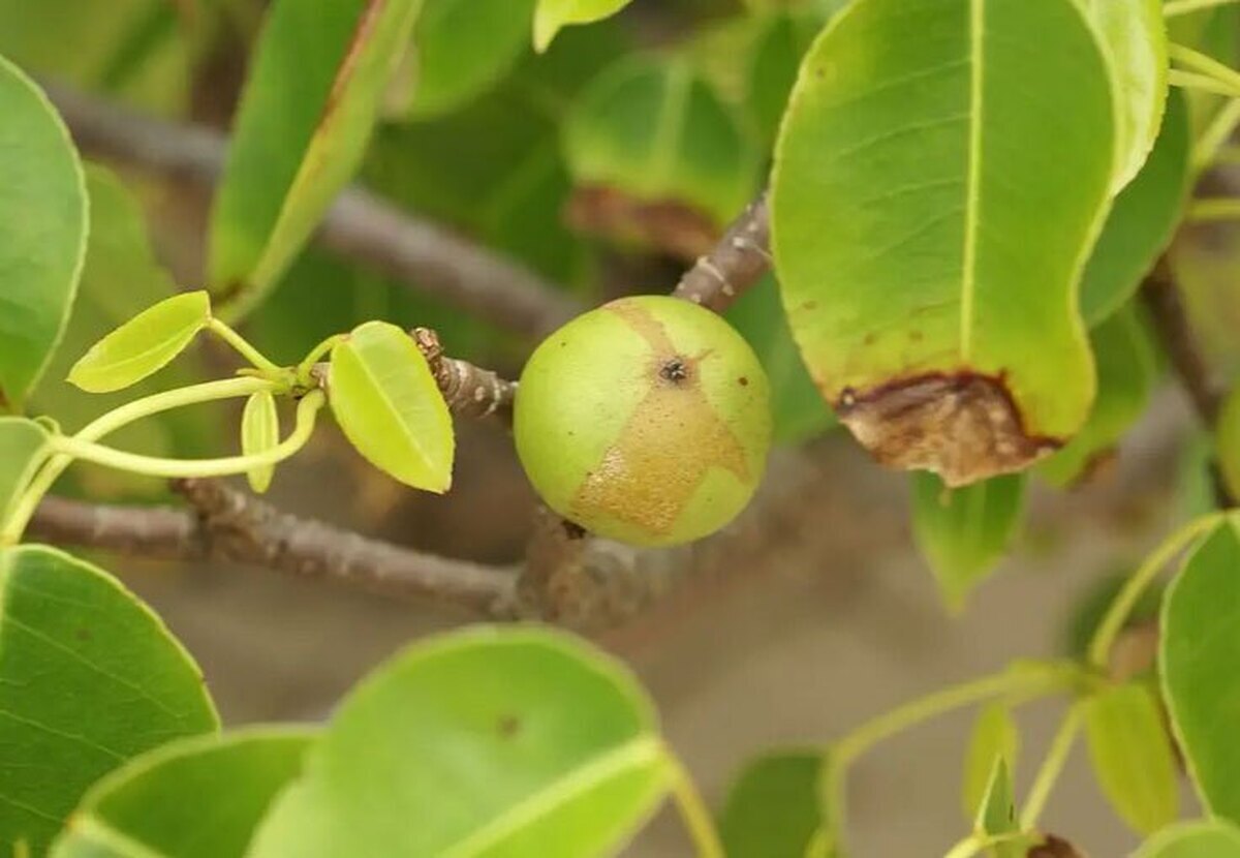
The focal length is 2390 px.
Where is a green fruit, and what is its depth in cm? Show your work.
Position in the image: (645, 422)
Endpoints: (516, 402), (769, 439)
Span in pixels = √((769 − 516)² + (439 − 402)²) = 256 px
Real span ≈ 3.2 cm
Depth = focal length × real span / span in pixels = 2390 × 3.2 / 256 = 29.9 cm
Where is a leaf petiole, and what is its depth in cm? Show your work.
Position in the image: (198, 465)
Endpoints: (57, 453), (312, 430)
Span in pixels = √((312 − 57)² + (453 − 430)²) = 256 px
Real span ≈ 3.1 cm
Depth = focal length × real span / span in pixels = 2390 × 3.1 / 256 = 28.9 cm
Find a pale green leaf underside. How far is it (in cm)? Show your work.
Position in the image: (392, 405)
Endpoints: (353, 329), (436, 491)
Span in pixels = √((436 − 353)² + (491 − 329)²) = 182 px
Real span ≈ 2.1 cm
Depth = focal length × real span / span in pixels = 2390 × 2.1 / 182 = 27.6 cm
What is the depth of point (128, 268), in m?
0.415
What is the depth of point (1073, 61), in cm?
28.3
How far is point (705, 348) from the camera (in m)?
0.297
